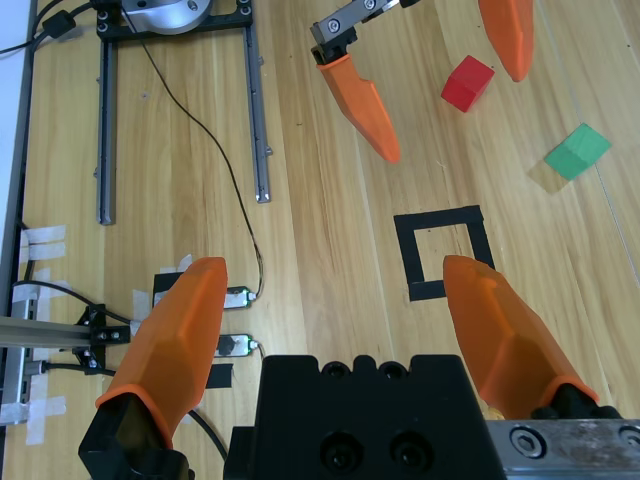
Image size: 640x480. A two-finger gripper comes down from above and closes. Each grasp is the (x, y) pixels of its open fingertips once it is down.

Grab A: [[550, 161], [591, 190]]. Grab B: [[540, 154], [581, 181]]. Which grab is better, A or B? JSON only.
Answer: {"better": "B", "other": "finger_hits_object"}

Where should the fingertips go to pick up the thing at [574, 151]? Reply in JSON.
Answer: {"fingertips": [[545, 139], [594, 177]]}

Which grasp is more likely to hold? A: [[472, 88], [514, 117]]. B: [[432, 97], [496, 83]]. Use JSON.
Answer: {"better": "B", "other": "finger_hits_object"}

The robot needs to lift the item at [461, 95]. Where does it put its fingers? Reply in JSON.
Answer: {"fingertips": [[444, 76], [485, 103]]}

